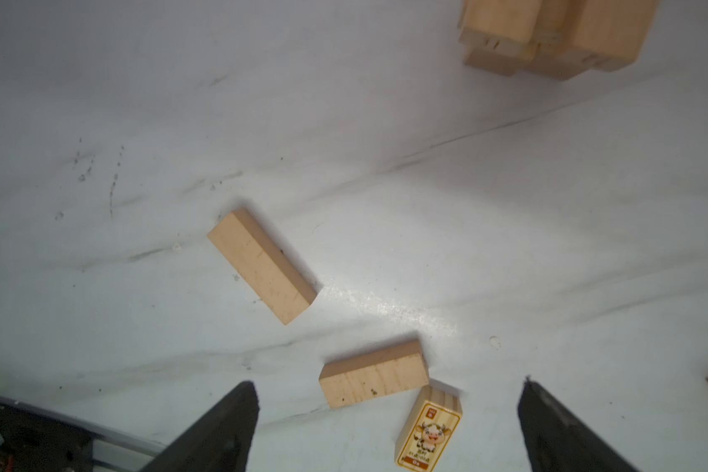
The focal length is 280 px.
The estimated length of the ox-printed wood block at pixel (436, 413) is 62 millimeters.
Edge to edge, the ox-printed wood block at pixel (436, 413) spans 32 millimeters.
The estimate for the length of the plain light-tan wood block at pixel (239, 237) is 74 millimeters.
The camera sees the ox-printed wood block at pixel (436, 413) at a depth of 197 millimeters.
The width across the plain light-tan wood block at pixel (239, 237) works out to 29 millimeters.
From where the picture was taken, the plain light-tan wood block at pixel (239, 237) is about 178 millimeters away.
